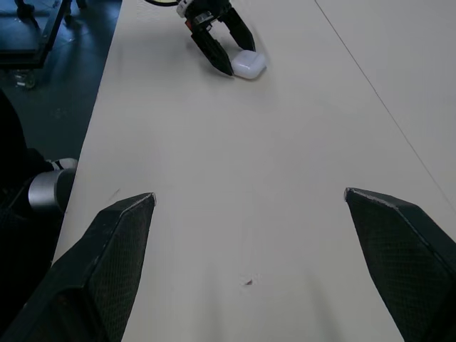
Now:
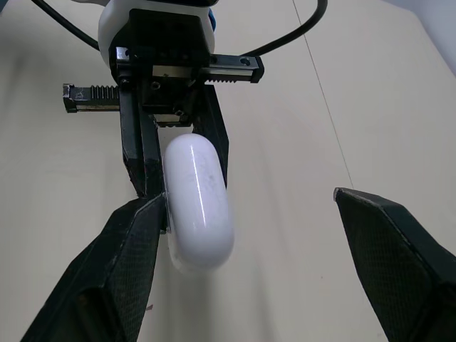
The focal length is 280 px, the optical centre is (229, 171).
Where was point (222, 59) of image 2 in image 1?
moved
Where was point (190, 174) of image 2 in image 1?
moved
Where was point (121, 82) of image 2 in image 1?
moved
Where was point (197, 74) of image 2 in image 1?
moved
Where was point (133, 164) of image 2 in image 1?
moved
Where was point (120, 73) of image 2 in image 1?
moved
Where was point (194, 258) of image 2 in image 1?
moved
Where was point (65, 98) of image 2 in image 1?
moved
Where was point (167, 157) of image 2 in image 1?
moved
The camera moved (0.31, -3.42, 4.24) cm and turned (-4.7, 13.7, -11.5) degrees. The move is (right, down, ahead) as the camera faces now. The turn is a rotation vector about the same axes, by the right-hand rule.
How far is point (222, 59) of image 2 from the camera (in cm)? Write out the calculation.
Same point in image 1: it moved, so can't triangulate
Estimated depth ≈ 14.7 cm
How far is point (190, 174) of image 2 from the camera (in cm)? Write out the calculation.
Same point in image 1: it moved, so can't triangulate
Estimated depth ≈ 9.8 cm
